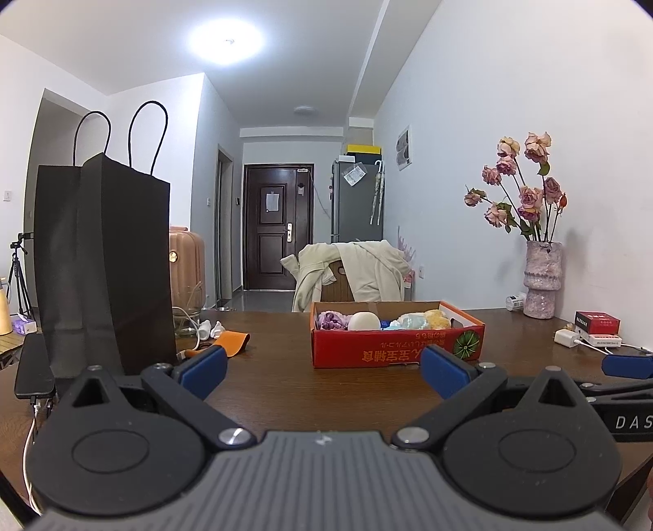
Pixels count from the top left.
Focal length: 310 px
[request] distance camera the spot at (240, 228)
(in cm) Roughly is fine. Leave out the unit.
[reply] 478
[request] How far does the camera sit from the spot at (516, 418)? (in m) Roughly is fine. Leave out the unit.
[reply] 0.06
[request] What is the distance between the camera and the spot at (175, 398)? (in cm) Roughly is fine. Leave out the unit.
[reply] 7
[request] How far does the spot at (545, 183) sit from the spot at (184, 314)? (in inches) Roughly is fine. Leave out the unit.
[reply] 39
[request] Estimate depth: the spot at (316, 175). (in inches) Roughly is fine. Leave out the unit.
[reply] 190
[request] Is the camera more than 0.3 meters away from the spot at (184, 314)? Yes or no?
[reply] Yes
